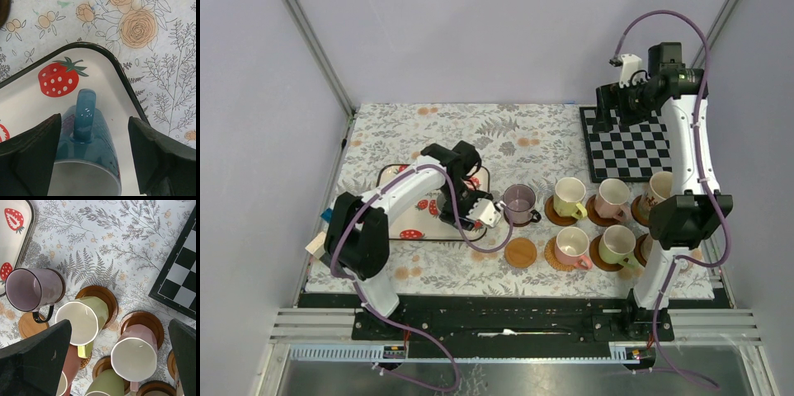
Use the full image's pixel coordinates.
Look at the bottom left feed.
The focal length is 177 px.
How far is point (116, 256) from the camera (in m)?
0.404
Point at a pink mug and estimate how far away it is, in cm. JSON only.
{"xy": [136, 348], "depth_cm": 31.7}
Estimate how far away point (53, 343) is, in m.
0.109
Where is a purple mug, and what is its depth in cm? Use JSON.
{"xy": [29, 287], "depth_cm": 42.7}
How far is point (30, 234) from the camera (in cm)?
43.4
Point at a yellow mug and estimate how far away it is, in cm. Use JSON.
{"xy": [83, 318], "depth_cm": 38.6}
